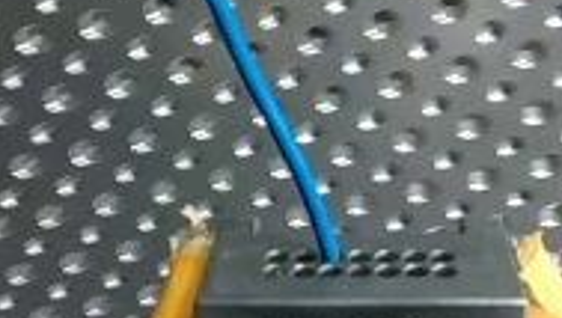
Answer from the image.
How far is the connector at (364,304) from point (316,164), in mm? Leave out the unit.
175

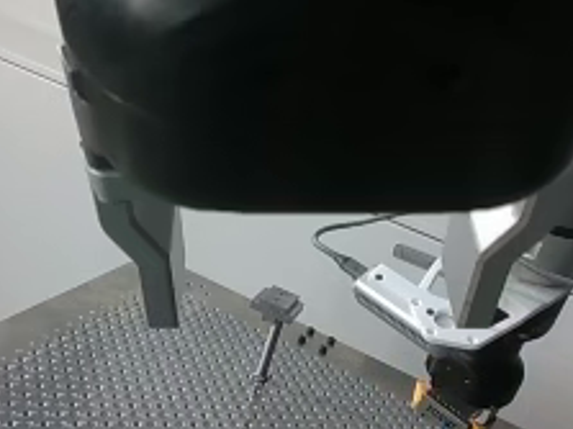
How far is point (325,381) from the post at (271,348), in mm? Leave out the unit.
91

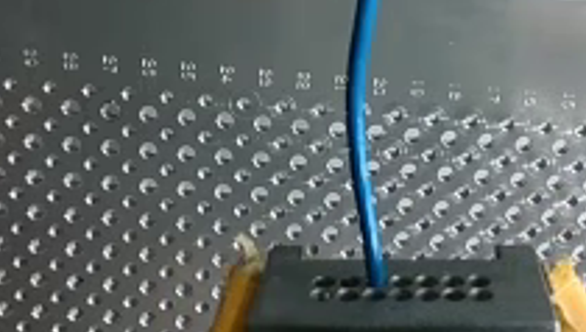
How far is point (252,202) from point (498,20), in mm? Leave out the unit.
163

